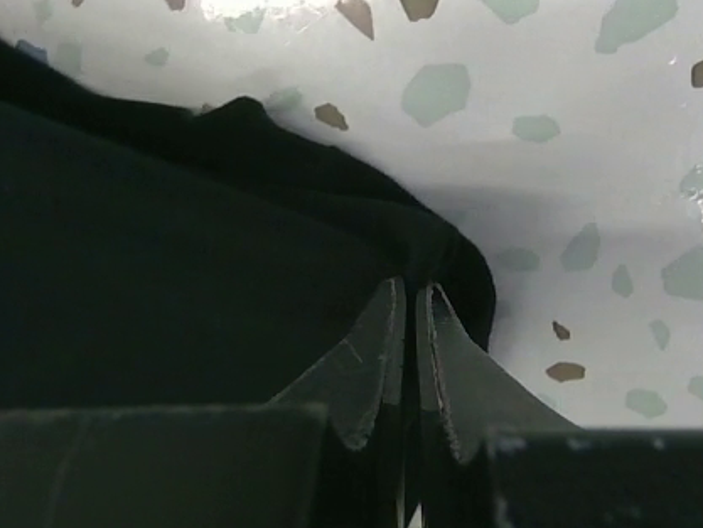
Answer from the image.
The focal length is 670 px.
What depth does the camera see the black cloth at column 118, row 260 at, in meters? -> 0.215
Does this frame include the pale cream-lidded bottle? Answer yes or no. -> No.
